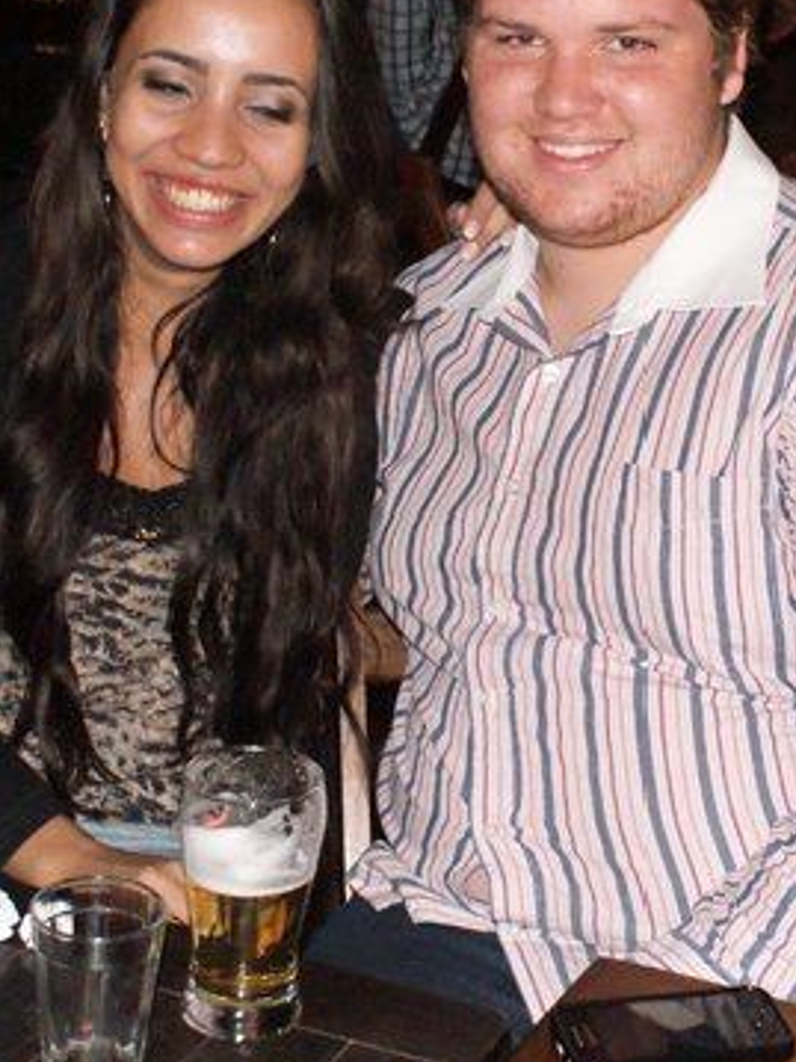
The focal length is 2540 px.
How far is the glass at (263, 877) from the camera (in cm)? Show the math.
Edge pixels: (254, 744), (254, 1041)
Physical span: about 15.2 cm
Apparent span = 1041 - 744 = 297 px
Depth = focal length * physical span / apparent span = 2540 * 15.2 / 297 = 130.0 cm
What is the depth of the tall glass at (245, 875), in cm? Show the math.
Edge pixels: (252, 744), (252, 1042)
Physical span: about 15.2 cm
Apparent span = 1042 - 744 = 298 px
Depth = focal length * physical span / apparent span = 2540 * 15.2 / 298 = 129.6 cm
